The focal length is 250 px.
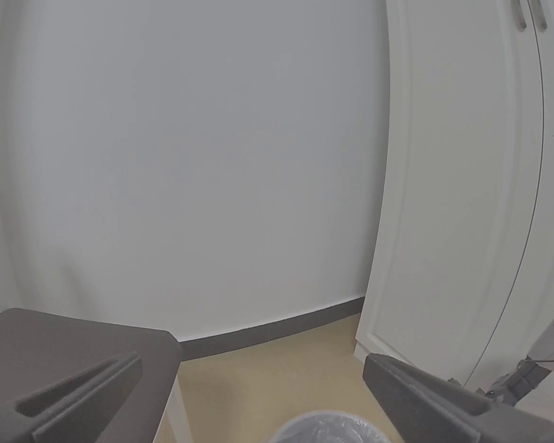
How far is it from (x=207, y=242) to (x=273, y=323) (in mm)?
422

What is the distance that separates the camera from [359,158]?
90.3 centimetres

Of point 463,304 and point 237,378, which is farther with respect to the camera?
point 237,378

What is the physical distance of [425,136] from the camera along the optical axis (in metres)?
0.557

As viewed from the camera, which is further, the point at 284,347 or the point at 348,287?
the point at 348,287

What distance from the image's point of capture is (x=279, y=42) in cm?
65.8

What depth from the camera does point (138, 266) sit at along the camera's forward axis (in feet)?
2.025

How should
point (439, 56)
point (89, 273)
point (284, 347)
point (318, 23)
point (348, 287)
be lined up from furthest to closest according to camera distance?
point (348, 287) → point (284, 347) → point (318, 23) → point (89, 273) → point (439, 56)

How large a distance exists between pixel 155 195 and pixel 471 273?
2.616 ft

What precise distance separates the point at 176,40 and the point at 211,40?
0.314 ft

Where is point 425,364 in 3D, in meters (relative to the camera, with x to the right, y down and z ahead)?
(0.422, 0.386, 0.564)

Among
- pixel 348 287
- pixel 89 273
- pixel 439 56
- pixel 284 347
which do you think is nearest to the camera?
pixel 439 56

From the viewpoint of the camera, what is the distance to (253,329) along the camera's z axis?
853 mm

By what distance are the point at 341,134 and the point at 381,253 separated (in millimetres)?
428

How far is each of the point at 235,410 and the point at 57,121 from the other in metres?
0.924

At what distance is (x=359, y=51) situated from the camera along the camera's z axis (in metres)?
0.797

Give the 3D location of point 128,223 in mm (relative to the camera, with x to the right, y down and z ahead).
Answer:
(-396, 2, 582)

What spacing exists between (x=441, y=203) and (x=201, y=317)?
0.769m

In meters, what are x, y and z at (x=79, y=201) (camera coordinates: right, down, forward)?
(-0.504, -0.059, 0.508)

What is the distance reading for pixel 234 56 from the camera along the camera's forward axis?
610 mm

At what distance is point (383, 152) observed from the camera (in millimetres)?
957

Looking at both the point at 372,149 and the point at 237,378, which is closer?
the point at 237,378

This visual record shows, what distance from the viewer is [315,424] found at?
1.245 ft
